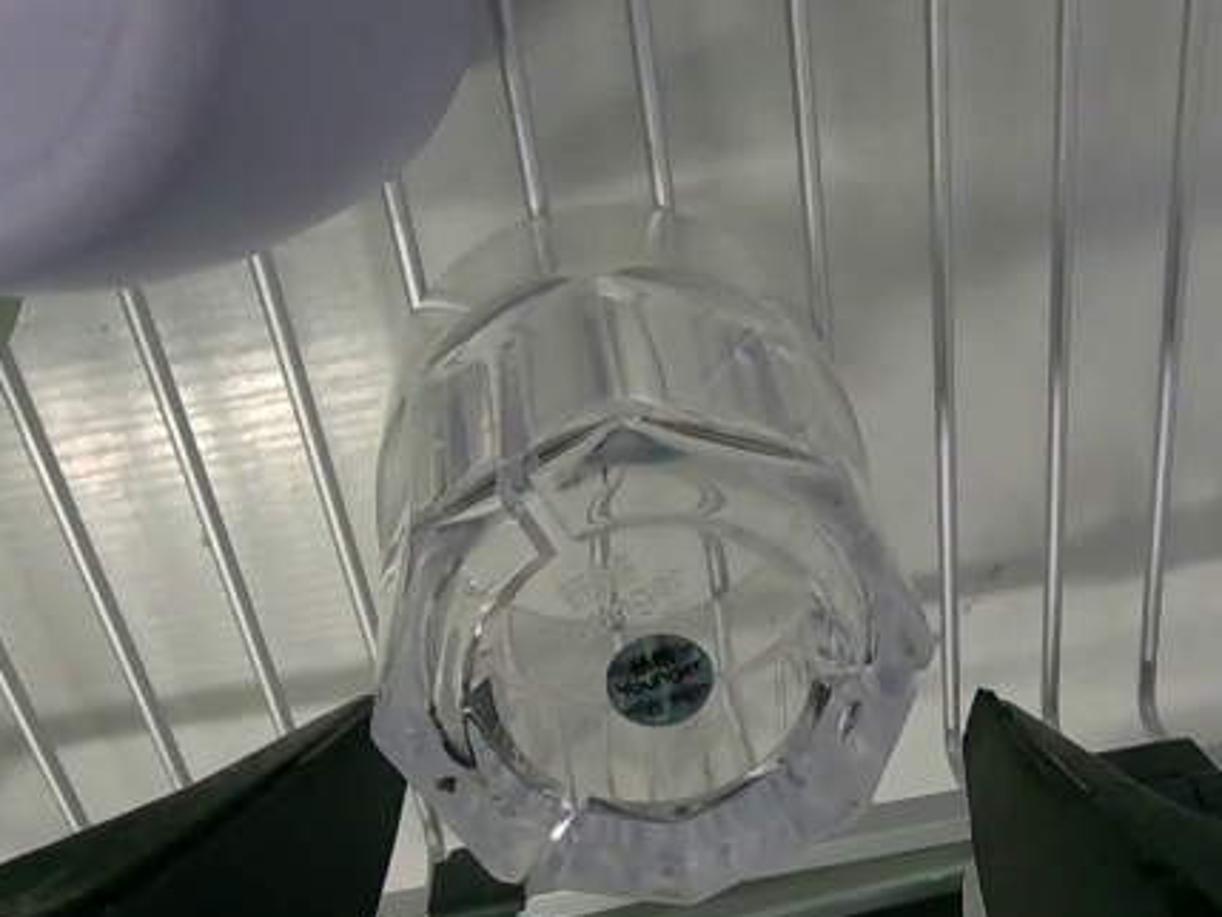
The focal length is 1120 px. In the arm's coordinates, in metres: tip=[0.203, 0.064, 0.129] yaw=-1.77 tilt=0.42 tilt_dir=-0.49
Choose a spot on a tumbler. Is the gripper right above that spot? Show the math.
Tumbler: at (642, 622)
Where the gripper would land: (681, 725)
Gap right in the picture: about -0.005 m
Gap up in the picture: about 0.020 m
Picture right, in the arm's axes = (cos(yaw), sin(yaw)) = (cos(-1.77), sin(-1.77)) = (-0.198, -0.980)
Picture up, in the arm's axes = (-sin(yaw), cos(yaw)) = (0.980, -0.198)
Move = gap right * picture right + gap up * picture up = -0.005 * (-0.198, -0.980) + 0.020 * (0.980, -0.198) = (0.021, 0.001) m
Target = tip + move = (0.203, 0.064) + (0.021, 0.001) = (0.224, 0.065) m
Distance to move = sqrt(0.021^2 + 0.001^2) = 0.021 m
Lined up (within 0.02 m)? 0.021 >= 0.02, so no
